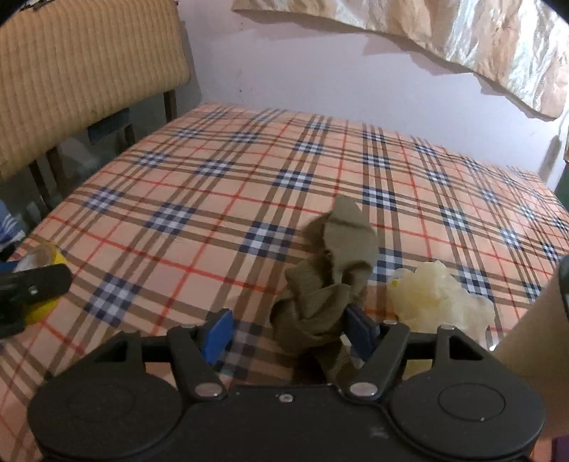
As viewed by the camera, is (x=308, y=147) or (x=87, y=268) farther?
(x=308, y=147)

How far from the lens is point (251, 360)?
5.89 inches

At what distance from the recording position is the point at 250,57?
0.79 metres

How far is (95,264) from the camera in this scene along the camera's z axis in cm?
18.5

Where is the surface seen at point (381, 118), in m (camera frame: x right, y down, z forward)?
(0.339, -0.468, 0.826)

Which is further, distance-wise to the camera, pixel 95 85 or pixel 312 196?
pixel 95 85

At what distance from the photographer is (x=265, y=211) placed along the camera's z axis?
0.812 ft

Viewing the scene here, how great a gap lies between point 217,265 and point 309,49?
0.88m

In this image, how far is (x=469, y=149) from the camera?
30.51 inches

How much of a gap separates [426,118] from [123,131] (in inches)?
54.22

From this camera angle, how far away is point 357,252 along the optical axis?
0.16 meters

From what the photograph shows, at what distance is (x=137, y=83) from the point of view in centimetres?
57.2

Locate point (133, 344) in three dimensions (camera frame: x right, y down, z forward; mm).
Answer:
(-49, 31, 71)

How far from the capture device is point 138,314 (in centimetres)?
16.2

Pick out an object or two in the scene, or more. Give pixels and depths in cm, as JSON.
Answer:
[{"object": "pale yellow crumpled plastic wad", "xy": [437, 299], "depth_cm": 14.2}, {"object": "crumpled olive cloth", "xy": [331, 277], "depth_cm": 15.4}]

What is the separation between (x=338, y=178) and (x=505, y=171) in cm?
43.2

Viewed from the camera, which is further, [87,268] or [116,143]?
[116,143]

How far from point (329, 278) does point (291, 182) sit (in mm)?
159
